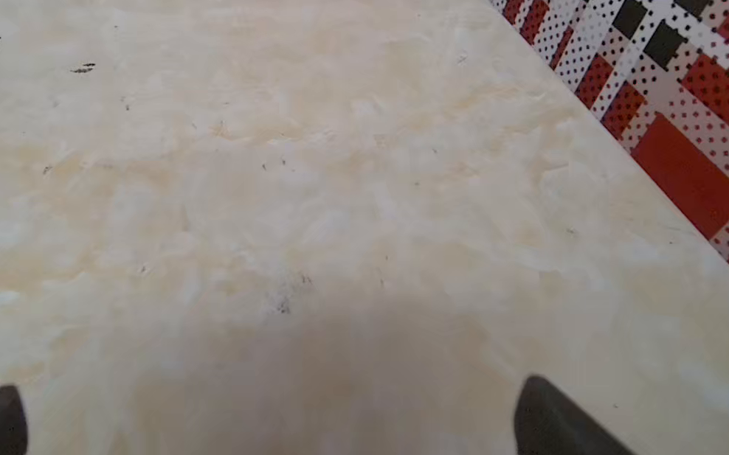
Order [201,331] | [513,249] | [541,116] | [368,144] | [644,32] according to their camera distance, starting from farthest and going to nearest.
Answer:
1. [644,32]
2. [541,116]
3. [368,144]
4. [513,249]
5. [201,331]

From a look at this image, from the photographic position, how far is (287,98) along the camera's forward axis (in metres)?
0.291

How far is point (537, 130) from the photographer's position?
0.309 metres

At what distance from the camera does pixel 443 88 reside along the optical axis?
0.320 m

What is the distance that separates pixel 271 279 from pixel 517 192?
0.136 metres

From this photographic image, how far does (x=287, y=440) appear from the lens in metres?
0.186

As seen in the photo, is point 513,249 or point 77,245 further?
point 513,249

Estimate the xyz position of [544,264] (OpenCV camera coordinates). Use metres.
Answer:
(0.078, 0.013, 0.254)

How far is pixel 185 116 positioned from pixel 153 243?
8.3 cm

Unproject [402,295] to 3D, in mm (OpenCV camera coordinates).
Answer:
(14, 25, 229)

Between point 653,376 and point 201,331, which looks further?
point 653,376

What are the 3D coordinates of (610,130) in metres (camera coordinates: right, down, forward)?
(0.172, -0.069, 0.397)

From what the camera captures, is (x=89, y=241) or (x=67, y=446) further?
(x=89, y=241)

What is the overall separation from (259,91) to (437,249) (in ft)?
0.441

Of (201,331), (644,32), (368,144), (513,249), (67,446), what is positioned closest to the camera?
(67,446)

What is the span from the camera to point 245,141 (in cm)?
26.4

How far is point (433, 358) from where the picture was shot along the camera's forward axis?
0.216m

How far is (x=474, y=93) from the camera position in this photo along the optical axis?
1.058 ft

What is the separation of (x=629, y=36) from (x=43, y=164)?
1.244 feet

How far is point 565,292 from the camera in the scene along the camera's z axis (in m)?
0.247

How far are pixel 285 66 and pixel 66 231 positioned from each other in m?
0.165

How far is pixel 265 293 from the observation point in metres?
0.216

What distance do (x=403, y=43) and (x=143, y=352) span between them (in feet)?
0.828
